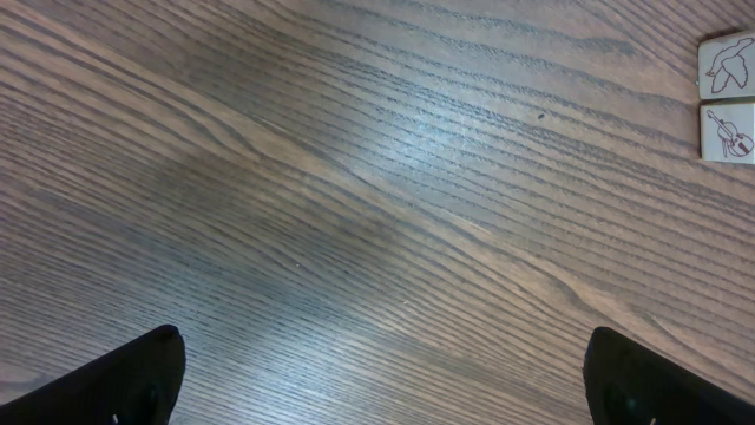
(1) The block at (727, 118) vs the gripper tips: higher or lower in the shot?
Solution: higher
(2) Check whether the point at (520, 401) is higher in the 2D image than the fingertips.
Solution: no
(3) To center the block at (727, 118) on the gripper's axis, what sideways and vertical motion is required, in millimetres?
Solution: right: 178 millimetres and up: 31 millimetres
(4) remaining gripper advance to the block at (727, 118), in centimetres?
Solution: around 12.5 centimetres
